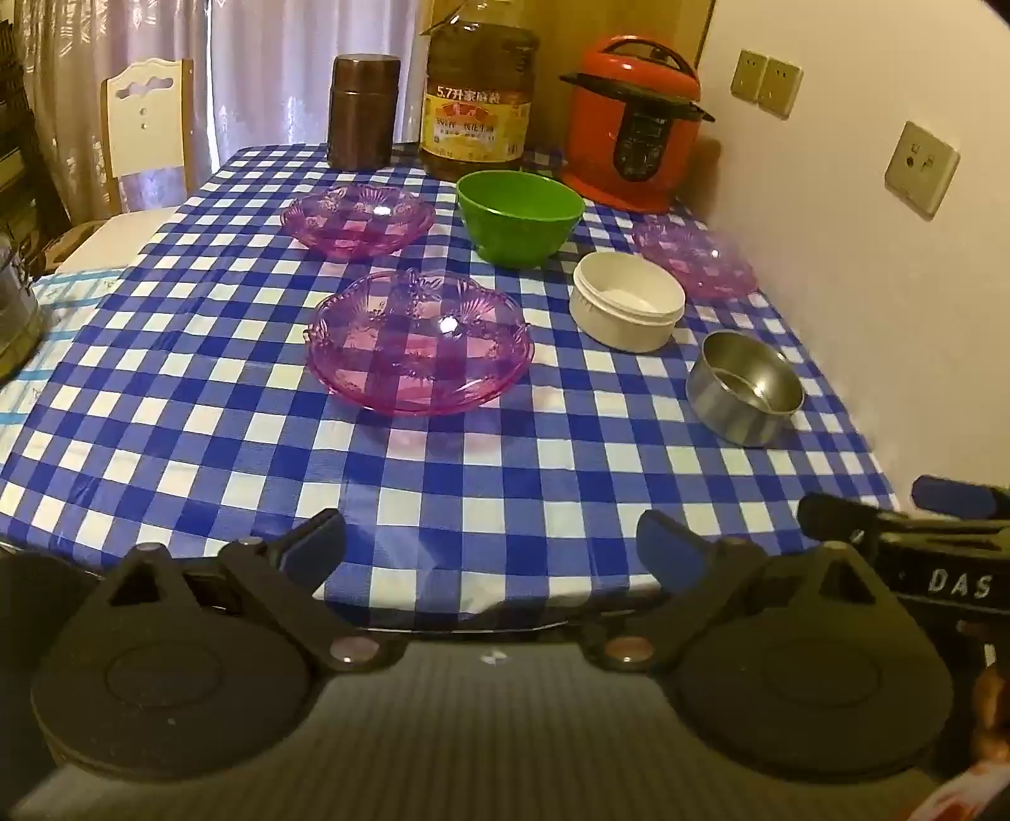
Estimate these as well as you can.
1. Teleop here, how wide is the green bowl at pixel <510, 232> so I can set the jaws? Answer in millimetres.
About 119 millimetres
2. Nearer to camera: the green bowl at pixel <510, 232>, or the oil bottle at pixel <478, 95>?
The green bowl
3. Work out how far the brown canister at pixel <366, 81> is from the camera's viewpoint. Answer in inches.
About 22.7 inches
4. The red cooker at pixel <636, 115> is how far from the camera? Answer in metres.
About 0.564 metres
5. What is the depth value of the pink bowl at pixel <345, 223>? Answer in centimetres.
About 54.4 centimetres
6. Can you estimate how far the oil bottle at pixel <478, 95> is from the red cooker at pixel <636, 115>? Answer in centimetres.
About 22.7 centimetres
